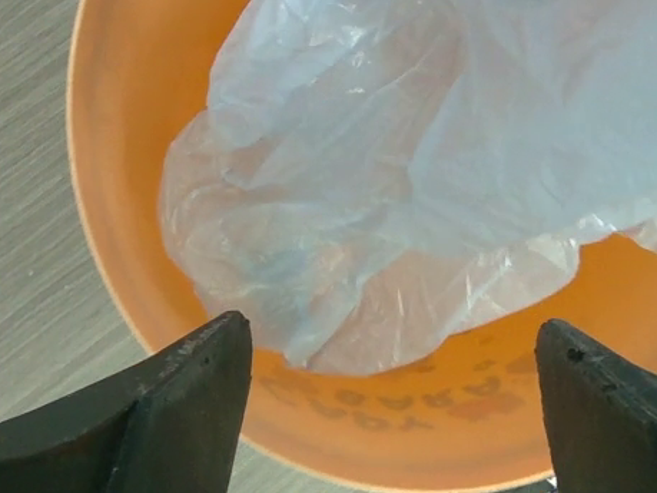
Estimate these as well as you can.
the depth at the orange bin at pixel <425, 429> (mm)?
224 mm

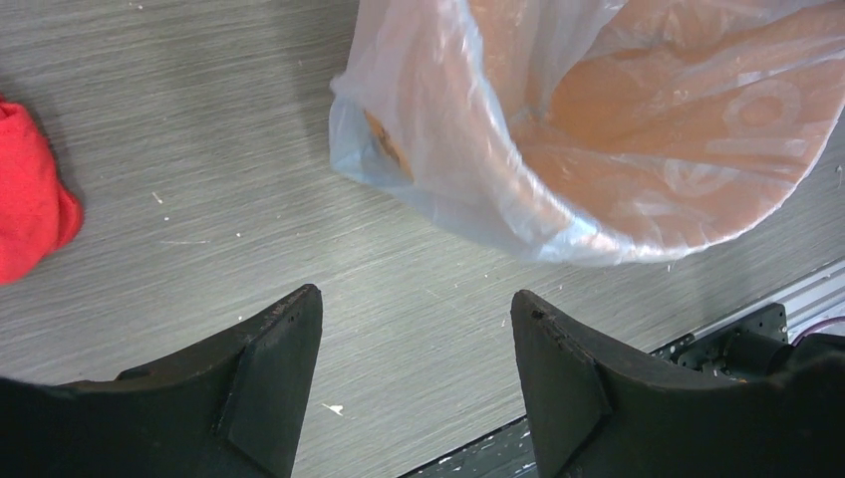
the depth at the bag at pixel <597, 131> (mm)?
351 mm

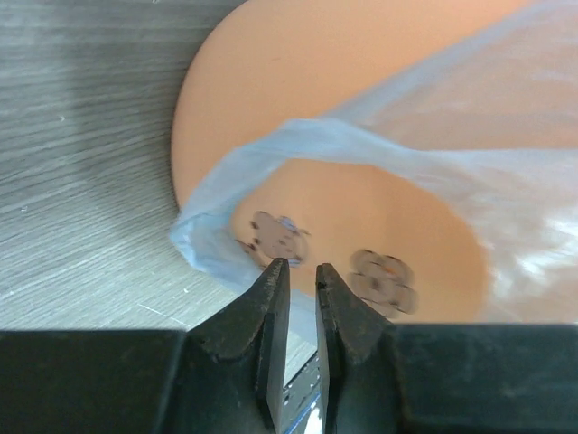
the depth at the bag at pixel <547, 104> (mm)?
105 mm

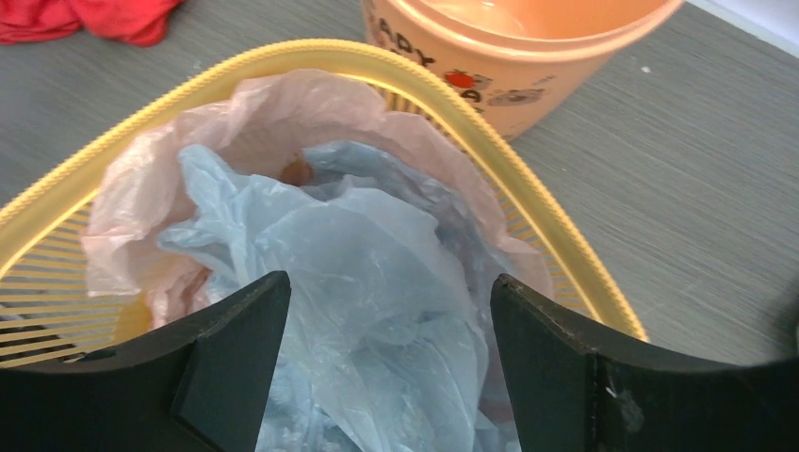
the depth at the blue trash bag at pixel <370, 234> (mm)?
180 mm

